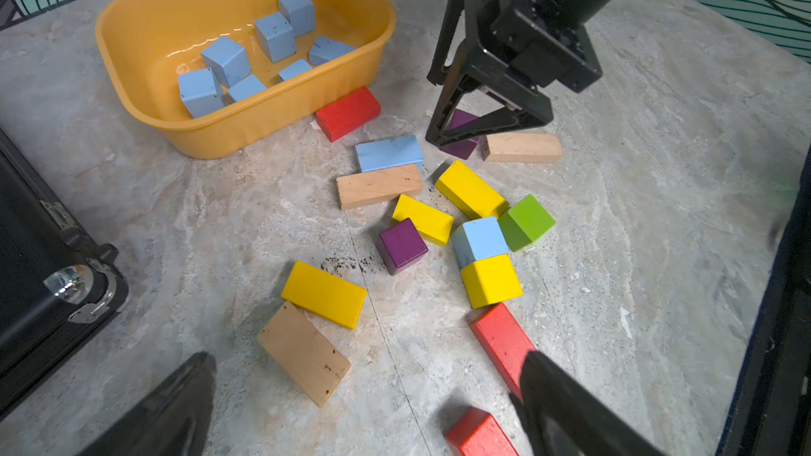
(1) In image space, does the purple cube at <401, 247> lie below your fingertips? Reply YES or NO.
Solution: NO.
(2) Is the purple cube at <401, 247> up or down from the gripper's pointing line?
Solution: Down.
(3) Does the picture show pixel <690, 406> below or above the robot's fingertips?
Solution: Below.
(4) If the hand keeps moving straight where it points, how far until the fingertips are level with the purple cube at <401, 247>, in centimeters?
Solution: About 12.9 cm.
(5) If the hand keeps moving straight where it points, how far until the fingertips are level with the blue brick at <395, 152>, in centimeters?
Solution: About 20.9 cm.
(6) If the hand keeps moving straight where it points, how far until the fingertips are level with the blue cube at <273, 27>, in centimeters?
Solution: About 29.2 cm.
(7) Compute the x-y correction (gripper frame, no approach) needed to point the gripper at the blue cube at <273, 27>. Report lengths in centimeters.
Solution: 9.7 cm to the left and 8.3 cm up.
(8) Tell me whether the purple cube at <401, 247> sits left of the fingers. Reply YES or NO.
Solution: NO
